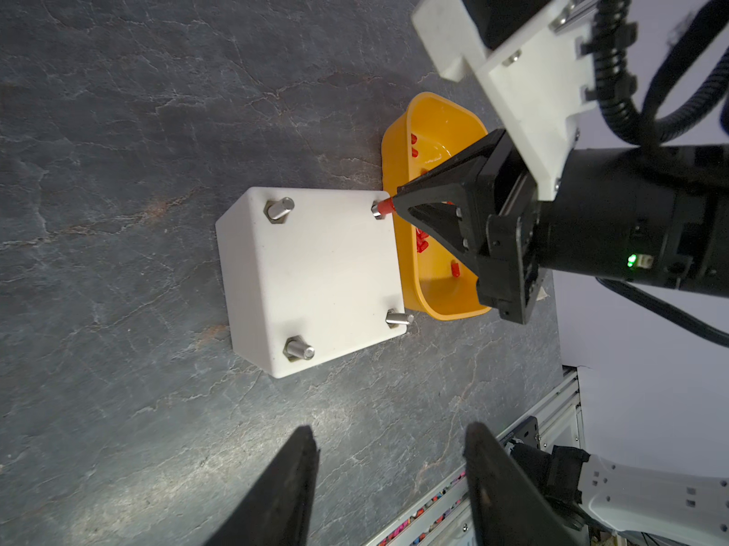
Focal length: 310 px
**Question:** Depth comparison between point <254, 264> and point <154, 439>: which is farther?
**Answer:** point <154, 439>

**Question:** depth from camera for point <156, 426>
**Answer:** about 24.2 centimetres

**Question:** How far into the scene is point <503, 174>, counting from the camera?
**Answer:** about 12.5 centimetres

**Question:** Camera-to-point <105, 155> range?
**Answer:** about 23.3 centimetres

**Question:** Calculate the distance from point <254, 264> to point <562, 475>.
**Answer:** about 44.2 centimetres

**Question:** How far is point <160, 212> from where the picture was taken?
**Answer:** about 25.0 centimetres

